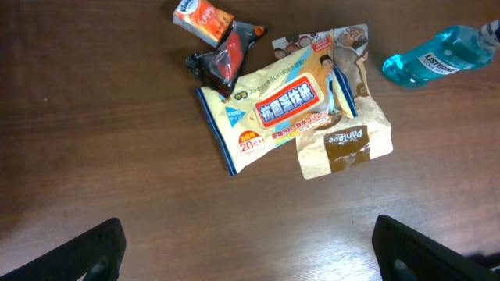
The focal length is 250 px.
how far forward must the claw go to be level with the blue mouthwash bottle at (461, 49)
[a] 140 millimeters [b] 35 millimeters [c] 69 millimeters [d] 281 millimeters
[d] 281 millimeters
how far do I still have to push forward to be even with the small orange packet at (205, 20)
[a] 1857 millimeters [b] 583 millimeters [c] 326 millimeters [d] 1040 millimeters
[c] 326 millimeters
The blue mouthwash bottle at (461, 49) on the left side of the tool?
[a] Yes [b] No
[b] No
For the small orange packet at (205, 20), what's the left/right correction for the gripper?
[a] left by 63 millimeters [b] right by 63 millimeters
[a] left by 63 millimeters
